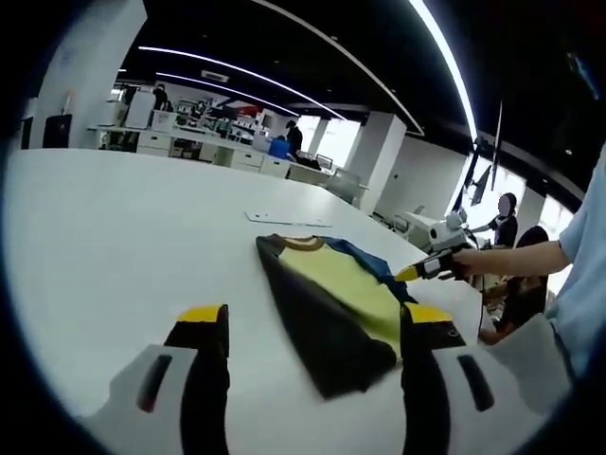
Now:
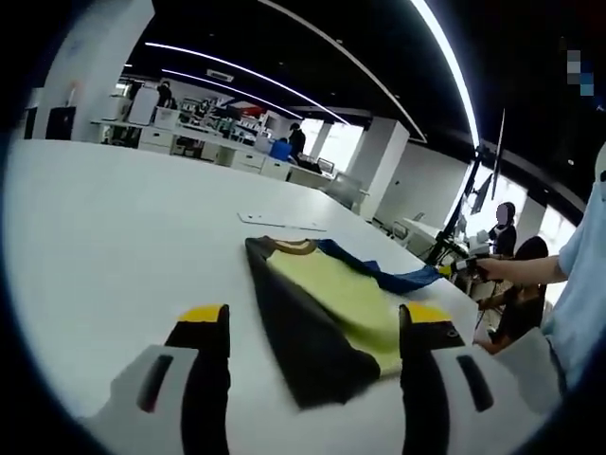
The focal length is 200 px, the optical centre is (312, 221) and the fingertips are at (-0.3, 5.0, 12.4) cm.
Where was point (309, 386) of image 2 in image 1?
[327, 380]
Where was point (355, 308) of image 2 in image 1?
[367, 300]
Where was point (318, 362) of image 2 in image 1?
[338, 353]
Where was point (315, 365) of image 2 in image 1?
[335, 356]
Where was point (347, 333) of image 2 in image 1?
[362, 324]
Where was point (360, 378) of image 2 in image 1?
[375, 368]
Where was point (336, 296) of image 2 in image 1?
[348, 289]
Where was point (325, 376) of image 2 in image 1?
[344, 367]
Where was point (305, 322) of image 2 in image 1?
[322, 316]
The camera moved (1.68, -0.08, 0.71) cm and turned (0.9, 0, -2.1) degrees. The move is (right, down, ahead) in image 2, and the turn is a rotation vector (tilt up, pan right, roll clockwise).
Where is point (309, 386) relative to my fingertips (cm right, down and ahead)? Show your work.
Match in image 1: (327, 380)
Lens distortion: too large to triangulate
Estimated depth ≈ 16.1 cm
Right of the camera ≈ -0.3 cm
Down from the camera ≈ 17.8 cm
From the fingertips = (right, down, depth) − fingertips = (-0.3, 17.8, 16.1) − (-0.3, 5.0, 12.4) = (0.0, 12.8, 3.7) cm
Is that point where the fingertips would close? no
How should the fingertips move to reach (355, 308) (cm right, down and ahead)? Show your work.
Match in image 1: (367, 300)
Lens distortion: small
With the camera's turn undone = (367, 300) rotated by (-0.9, 0, 2.1) degrees = (364, 306)
Disparity in x = 364 − 355 = 9 px, too small to triangulate
Estimated depth ≈ 29.5 cm
Right of the camera ≈ 7.0 cm
Down from the camera ≈ 14.1 cm
From the fingertips = (right, down, depth) − fingertips = (7.0, 14.1, 29.5) − (-0.3, 5.0, 12.4) = (7.3, 9.1, 17.1) cm
Is that point where the fingertips would close? no
